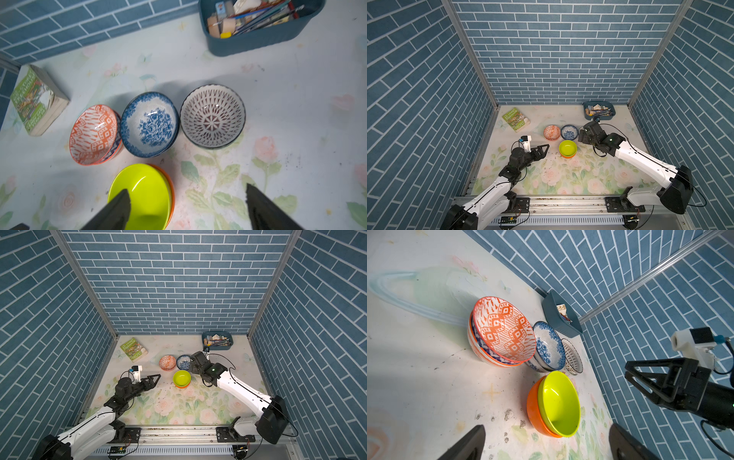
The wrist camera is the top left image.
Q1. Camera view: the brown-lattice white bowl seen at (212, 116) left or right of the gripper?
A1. Right, as far as I can tell.

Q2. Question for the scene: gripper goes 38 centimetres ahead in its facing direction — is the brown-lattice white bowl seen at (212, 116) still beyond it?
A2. no

